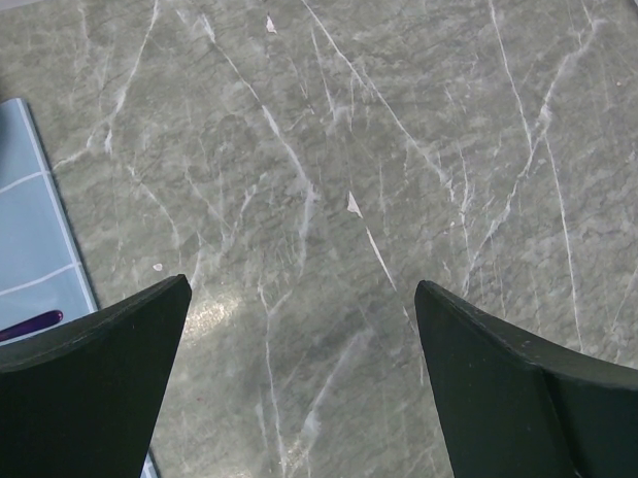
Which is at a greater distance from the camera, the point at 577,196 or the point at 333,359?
the point at 577,196
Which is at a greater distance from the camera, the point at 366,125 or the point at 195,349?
the point at 366,125
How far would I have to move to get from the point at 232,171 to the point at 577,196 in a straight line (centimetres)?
34.1 cm
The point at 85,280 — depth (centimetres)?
31.9 cm
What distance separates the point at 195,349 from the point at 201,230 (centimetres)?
10.0 cm
